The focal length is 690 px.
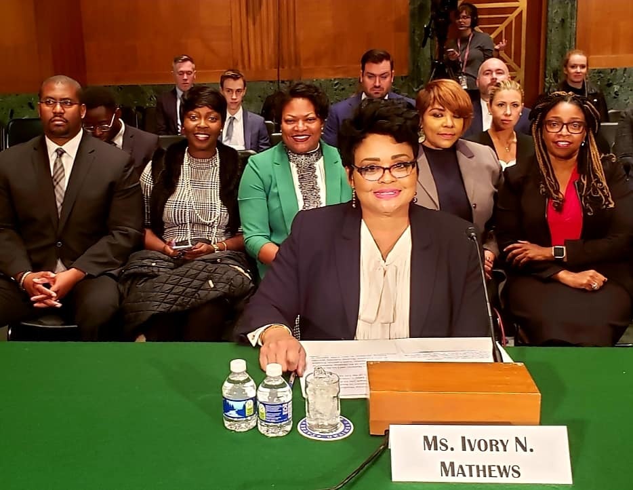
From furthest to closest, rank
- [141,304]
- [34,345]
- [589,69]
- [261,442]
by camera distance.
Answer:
[589,69], [141,304], [34,345], [261,442]

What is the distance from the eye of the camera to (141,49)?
7.04 m

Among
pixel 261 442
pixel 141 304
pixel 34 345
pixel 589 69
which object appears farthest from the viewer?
pixel 589 69

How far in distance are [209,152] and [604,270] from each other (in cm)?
178

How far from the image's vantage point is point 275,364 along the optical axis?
1.33 metres

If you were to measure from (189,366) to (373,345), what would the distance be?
0.45m

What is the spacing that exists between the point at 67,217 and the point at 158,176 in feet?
1.50

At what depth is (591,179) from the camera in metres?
2.81

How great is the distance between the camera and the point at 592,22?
6645mm

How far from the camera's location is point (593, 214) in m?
2.79

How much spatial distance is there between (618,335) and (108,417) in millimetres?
2028

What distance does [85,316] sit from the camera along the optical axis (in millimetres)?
2697

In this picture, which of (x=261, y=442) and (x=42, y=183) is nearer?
(x=261, y=442)

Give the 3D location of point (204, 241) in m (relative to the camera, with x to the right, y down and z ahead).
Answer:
(-0.50, -0.01, 3.07)

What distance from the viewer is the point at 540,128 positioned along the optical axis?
2.91 meters

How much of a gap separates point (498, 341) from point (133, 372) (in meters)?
1.08

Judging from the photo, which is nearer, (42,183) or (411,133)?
(411,133)

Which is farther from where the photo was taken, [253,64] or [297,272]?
[253,64]

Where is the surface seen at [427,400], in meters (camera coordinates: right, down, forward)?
(0.20, 0.28, 1.27)

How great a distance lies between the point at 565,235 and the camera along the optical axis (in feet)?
9.30

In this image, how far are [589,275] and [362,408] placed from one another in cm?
164

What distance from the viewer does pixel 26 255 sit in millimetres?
2898

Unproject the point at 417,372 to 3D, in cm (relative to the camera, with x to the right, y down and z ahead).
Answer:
(20, 25, 136)
